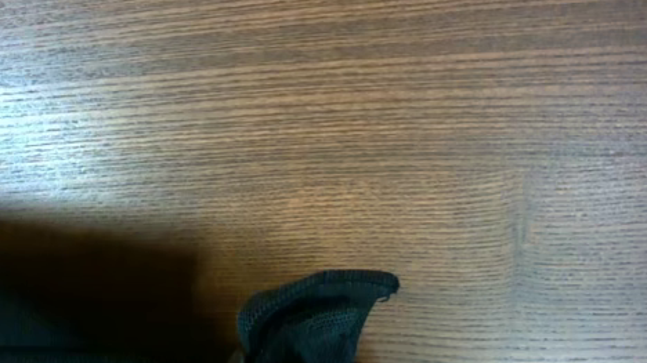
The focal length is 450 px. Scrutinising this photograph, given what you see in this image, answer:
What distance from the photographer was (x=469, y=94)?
179 millimetres

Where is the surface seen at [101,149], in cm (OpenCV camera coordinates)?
(-9.4, -1.4, 18.1)

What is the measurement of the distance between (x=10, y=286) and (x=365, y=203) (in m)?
0.166

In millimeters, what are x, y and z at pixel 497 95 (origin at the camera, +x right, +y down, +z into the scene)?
(65, -32, 179)

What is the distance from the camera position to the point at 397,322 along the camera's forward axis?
7.55 inches

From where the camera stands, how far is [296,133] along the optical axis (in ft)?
0.592

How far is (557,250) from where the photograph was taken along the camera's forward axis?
18.8 centimetres

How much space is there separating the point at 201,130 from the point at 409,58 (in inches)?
3.39

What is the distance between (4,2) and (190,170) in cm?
10.2

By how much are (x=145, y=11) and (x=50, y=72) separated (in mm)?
48

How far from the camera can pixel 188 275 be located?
189 mm

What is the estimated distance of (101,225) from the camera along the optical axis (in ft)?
0.609

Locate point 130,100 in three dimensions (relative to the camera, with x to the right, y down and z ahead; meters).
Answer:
(-0.079, -0.034, 0.179)

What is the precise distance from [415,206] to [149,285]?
119 millimetres

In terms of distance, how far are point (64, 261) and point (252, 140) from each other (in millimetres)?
102

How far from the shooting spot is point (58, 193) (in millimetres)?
184

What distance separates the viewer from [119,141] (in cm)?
18.1

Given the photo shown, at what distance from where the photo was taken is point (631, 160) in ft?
0.600
